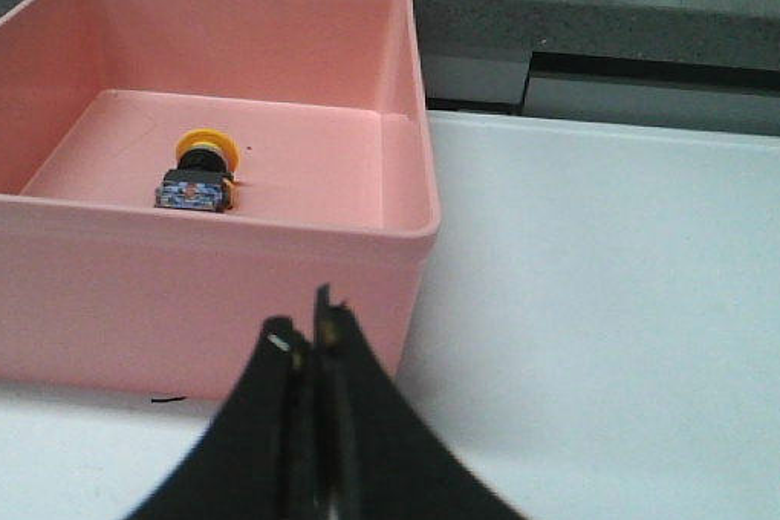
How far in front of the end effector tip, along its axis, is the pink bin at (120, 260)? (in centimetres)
about 16.0 cm
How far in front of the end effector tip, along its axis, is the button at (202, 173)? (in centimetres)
about 30.3 cm
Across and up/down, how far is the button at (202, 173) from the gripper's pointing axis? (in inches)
2.3 in to the left / 3.3 in down
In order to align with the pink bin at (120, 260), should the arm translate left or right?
left
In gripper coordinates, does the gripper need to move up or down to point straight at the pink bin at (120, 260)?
down
